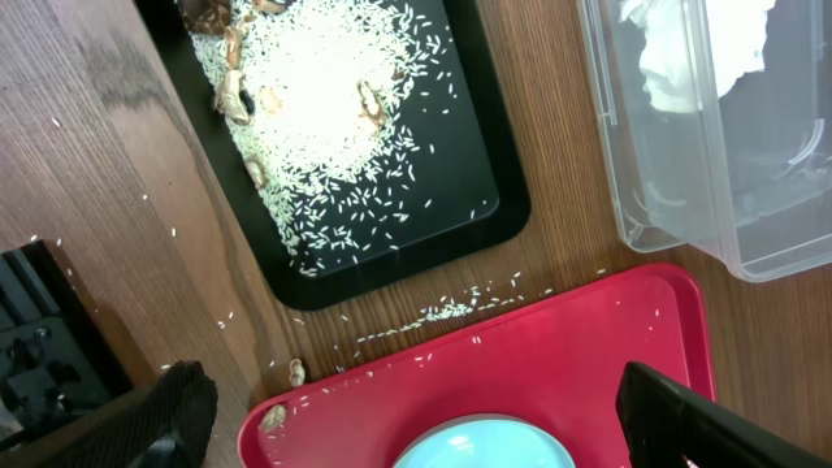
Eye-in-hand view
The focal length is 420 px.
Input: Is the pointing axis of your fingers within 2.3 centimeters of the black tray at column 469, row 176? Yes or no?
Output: no
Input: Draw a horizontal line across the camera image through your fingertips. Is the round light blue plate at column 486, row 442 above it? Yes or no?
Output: No.
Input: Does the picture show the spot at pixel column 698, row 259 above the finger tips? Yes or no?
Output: Yes.
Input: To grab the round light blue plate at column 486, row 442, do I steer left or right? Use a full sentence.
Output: Measured against the claw, the round light blue plate lies right.
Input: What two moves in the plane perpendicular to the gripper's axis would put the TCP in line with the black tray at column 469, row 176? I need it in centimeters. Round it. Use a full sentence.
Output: Aligning the claw with the black tray at column 469, row 176 in gripper coordinates takes 4 centimeters to the right and 3 centimeters down.
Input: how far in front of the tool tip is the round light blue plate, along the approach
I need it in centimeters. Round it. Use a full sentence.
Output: The forward distance from the fingertips along the approach axis to the round light blue plate is 18 centimeters.
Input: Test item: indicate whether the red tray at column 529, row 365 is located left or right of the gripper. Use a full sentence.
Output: With respect to the fingers, the red tray at column 529, row 365 is located on the right.
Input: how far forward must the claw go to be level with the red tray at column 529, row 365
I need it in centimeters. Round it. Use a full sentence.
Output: The along-axis distance from the fingertips to the red tray at column 529, row 365 works out to 21 centimeters.
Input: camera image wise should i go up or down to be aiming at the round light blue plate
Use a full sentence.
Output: To point right at the round light blue plate, the image-frame shift for the gripper is down.
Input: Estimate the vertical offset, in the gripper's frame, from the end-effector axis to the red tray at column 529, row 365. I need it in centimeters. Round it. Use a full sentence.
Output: For the arm to point straight at the red tray at column 529, row 365, its up/down shift in the end effector's frame is 19 centimeters down.
